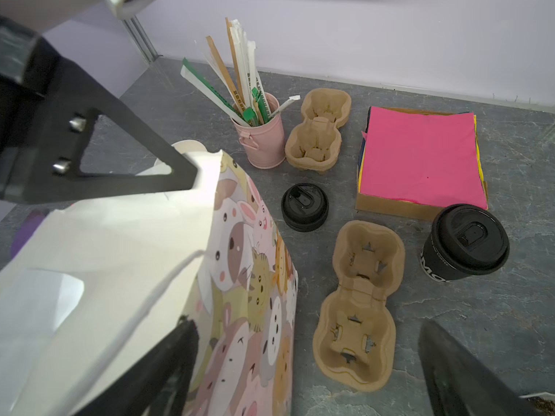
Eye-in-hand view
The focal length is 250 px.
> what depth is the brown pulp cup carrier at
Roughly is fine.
That's 36 centimeters.
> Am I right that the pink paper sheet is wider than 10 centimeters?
yes
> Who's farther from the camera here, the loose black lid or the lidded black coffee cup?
That's the loose black lid.
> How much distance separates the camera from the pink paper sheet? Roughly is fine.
Estimated at 46 centimeters.
